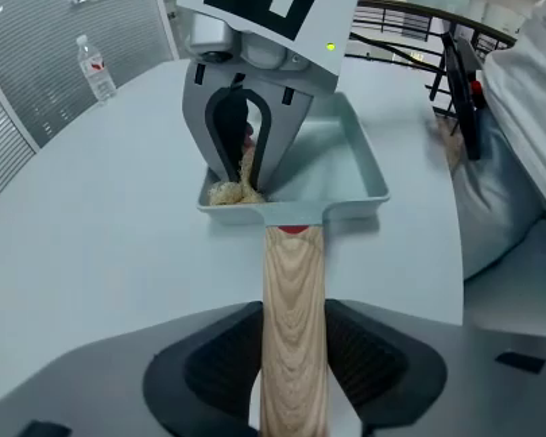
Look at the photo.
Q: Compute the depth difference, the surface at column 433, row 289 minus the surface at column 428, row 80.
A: -103.9cm
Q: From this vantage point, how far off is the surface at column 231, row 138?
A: 17.6cm
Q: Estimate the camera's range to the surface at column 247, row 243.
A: 17.4cm
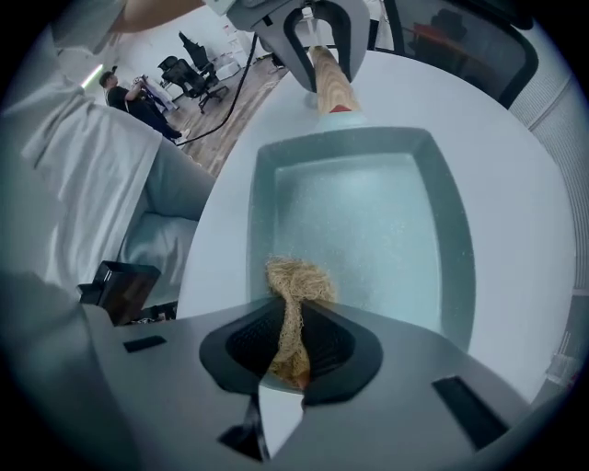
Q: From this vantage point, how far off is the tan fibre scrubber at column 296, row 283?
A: 11.3cm
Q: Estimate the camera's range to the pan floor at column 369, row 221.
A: 10.4cm
